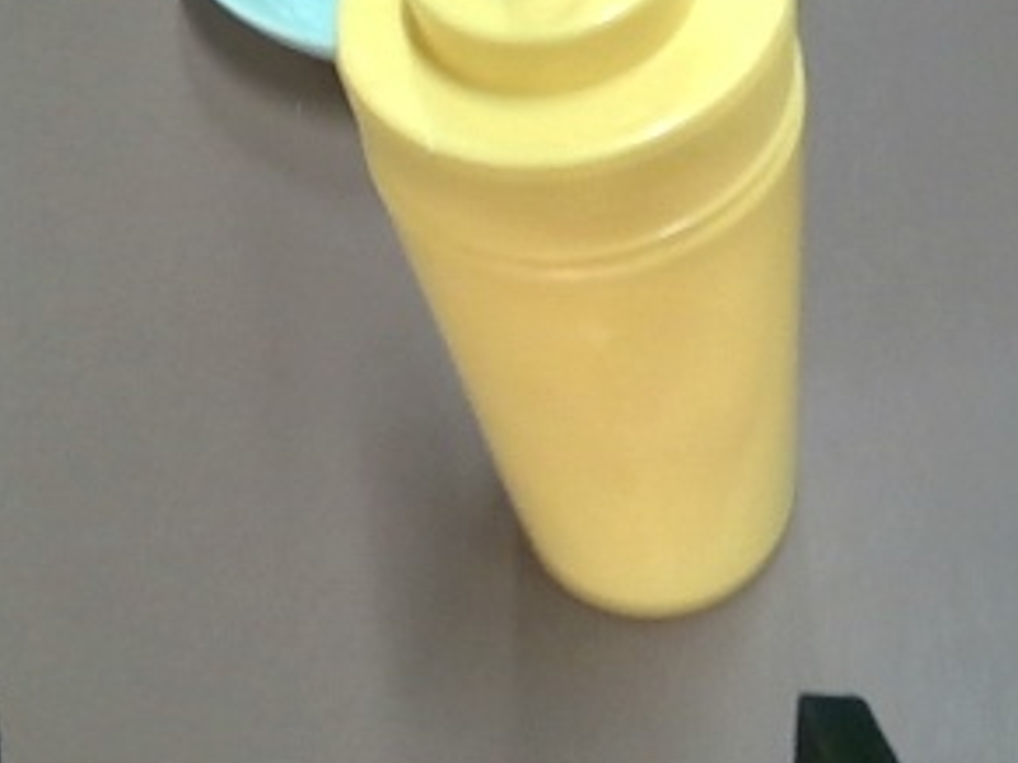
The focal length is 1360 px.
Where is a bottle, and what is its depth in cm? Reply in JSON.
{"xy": [596, 232], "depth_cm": 16.6}
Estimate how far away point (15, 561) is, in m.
0.326
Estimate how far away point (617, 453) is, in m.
0.217
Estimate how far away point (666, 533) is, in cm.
24.6
